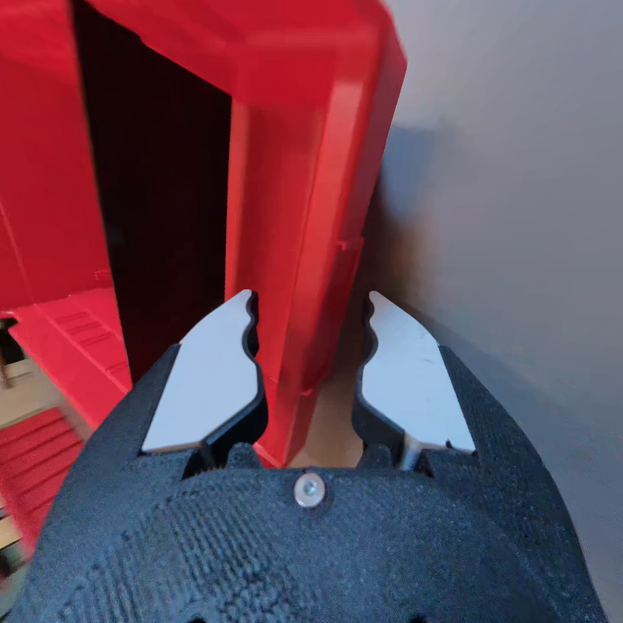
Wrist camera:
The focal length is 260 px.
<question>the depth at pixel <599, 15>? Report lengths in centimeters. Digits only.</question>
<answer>8.4</answer>
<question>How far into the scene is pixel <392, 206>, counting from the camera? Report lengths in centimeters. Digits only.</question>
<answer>13.2</answer>
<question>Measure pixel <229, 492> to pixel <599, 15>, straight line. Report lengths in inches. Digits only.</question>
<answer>6.7</answer>
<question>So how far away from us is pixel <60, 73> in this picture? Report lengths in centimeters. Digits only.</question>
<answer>19.5</answer>
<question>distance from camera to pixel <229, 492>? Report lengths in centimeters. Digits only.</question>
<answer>4.9</answer>
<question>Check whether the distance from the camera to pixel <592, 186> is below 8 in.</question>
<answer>Yes</answer>
